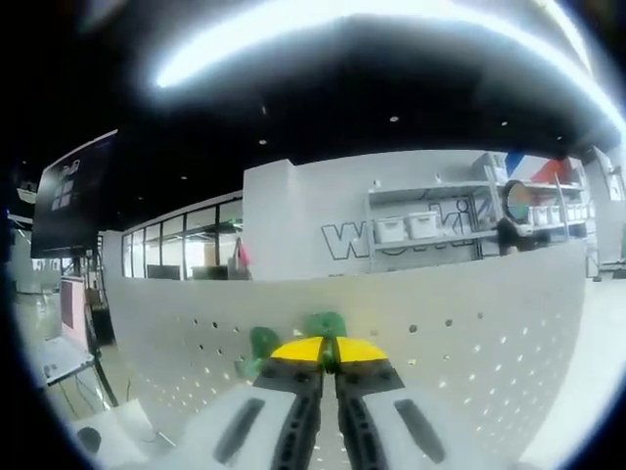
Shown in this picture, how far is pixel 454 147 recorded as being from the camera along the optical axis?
247.8 centimetres

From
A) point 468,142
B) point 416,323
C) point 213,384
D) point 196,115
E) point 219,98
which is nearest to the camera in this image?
point 416,323

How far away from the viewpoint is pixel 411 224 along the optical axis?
186.8 cm

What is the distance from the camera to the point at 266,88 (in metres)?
1.633

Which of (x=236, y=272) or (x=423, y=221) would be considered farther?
(x=236, y=272)

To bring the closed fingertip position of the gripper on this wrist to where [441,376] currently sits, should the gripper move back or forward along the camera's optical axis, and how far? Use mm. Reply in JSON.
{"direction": "back", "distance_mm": 22}

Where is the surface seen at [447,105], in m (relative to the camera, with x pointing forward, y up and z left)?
(1.767, 1.612, -1.444)

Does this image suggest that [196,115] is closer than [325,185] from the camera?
Yes

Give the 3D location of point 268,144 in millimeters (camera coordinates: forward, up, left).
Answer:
(2509, 1294, 783)

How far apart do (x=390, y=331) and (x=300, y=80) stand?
2.226m

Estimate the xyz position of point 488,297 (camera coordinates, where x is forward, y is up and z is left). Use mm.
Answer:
(106, -39, -111)

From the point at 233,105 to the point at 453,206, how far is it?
118.46 inches

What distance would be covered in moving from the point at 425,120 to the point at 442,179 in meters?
0.840

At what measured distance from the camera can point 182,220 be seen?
4070mm

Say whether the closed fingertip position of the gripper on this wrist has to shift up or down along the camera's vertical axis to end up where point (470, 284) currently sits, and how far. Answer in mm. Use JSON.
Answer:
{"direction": "up", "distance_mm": 26}

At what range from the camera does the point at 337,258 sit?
2.682 meters

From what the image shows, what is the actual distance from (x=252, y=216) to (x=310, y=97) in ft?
5.735

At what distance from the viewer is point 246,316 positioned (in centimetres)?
13.8

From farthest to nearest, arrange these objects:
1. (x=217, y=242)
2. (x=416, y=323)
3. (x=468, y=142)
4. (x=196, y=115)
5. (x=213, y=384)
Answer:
(x=217, y=242)
(x=468, y=142)
(x=196, y=115)
(x=213, y=384)
(x=416, y=323)

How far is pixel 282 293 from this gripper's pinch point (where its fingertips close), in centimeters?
4.6

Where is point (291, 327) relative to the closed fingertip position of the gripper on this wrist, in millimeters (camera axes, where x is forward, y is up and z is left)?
(3, -4, 35)

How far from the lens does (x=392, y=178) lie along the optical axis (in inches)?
102.88

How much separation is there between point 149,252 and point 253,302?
259.96 inches

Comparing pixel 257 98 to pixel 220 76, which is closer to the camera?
pixel 220 76

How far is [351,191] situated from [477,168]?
71.65 inches

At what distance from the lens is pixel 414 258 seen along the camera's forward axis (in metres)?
2.413

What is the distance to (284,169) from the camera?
274.5 cm
